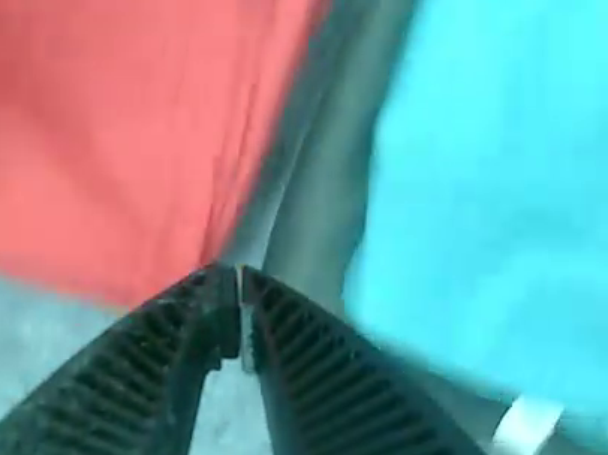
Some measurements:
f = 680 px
So how far away from us is pixel <584, 30> in this picture? Give it in inches. No need to be exact. Don't use digits.

Eight inches.

So how far away from us is pixel <217, 379> in this picture? Give it in inches. No need to be exact. Don't use digits.

Nine inches.

So how far away from us is pixel <219, 210> in this picture? Give it in inches. No need to be exact. Don't use digits.

Eight inches.

So how far away from us is pixel <433, 24> in this picture? Give it in inches. No need to be exact. Don't use digits.

Eight inches.

So how far away from us is pixel <183, 367> in this picture? Give it in inches. No need to be exact. Don't use digits.

Four inches.

So how far away from us is pixel <36, 297> in this picture? Give it in inches. No need to be exact. Don't use digits.

Nine inches.

